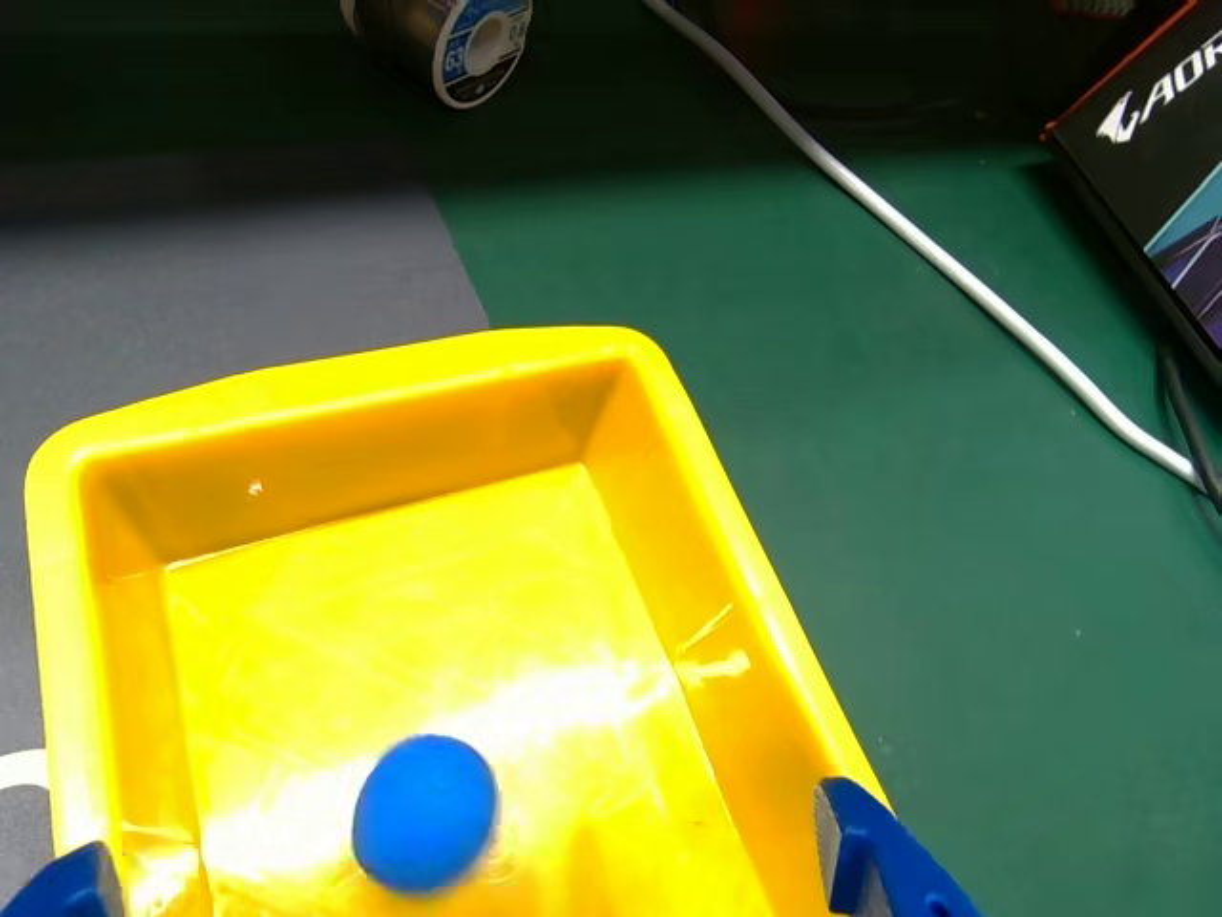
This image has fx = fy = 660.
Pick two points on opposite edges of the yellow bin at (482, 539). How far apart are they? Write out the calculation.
True size: about 15.3 cm
Edge pixels: (37, 622), (797, 622)
Size in pixels = 797 - 37 = 760 px
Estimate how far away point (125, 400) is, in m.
0.191
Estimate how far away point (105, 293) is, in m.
0.205
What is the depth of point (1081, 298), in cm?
34.1
